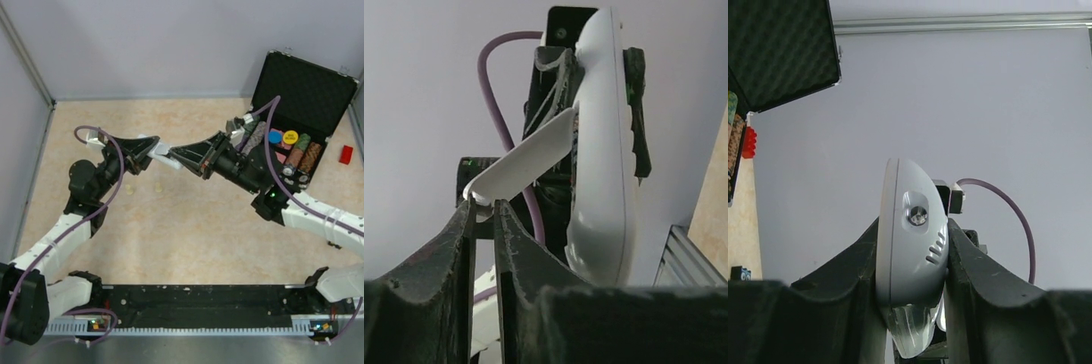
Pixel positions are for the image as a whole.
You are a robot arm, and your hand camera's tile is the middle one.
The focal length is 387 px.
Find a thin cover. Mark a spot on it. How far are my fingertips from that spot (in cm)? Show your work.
Where the fingertips would meet: pixel (485, 205), depth ≈ 14.9 cm
Thin cover: pixel (524, 159), depth ≈ 19.7 cm
Forward = object depth − fingertip depth = 19.7 − 14.9 = 4.8 cm
Right of the fingertips ≈ 1.8 cm
Down from the fingertips ≈ -1.7 cm
Total distance = √(forward² + right² + down²) = √(4.8² + 1.8² + (-1.7)²) = 5.4 cm
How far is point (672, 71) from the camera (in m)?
0.641
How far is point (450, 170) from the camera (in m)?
0.714
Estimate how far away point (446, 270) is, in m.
0.082
